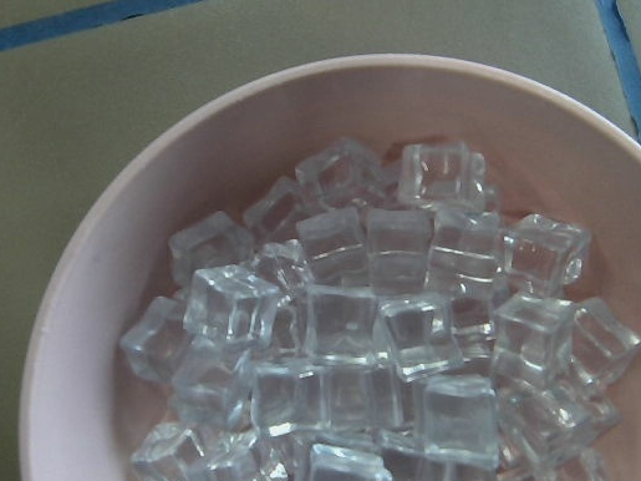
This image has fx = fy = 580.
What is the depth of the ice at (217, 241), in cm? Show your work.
Real size ≈ 2.9 cm
Edges: (171, 262), (245, 229)
Apparent size = √((245 − 171)² + (262 − 229)²) = 81 px
Depth = focal length × real size ÷ apparent size = 580 × 2.9 ÷ 81 = 20.8 cm
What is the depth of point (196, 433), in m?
0.20
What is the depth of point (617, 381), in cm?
20.1
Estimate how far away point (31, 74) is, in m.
0.26
